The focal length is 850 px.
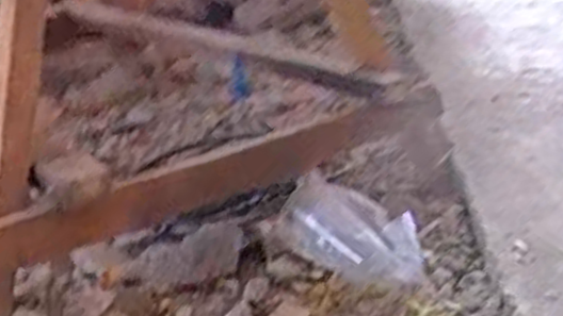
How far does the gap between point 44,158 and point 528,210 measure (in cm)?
67.7

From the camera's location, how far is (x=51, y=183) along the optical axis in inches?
38.93

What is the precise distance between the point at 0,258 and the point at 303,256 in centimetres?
39.5

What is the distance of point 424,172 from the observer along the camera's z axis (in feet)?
4.667

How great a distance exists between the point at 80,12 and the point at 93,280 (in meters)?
0.998

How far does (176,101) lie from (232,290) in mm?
986

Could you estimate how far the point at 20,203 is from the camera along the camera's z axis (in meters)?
1.008

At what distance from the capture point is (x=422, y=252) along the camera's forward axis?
1149mm

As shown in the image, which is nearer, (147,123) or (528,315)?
(528,315)

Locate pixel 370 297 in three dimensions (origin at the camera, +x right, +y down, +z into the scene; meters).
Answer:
(0.118, 0.186, 1.128)

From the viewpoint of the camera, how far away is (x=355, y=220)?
1.178 m

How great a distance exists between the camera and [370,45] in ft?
4.540

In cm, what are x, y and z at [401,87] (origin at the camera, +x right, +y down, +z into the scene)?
(18.4, -10.8, 129.6)

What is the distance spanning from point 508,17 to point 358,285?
51.08 inches

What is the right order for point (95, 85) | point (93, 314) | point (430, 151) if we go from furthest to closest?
point (95, 85) → point (430, 151) → point (93, 314)

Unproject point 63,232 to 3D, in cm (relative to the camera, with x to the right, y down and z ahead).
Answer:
(-25.8, 8.8, 102.6)

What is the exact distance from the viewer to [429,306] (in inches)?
42.96

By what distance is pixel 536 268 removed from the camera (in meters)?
1.087

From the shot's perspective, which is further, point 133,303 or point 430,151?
point 430,151

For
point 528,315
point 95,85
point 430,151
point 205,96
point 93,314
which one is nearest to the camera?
point 528,315

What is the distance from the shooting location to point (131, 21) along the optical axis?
6.205 feet

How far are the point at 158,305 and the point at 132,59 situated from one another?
3.558 ft
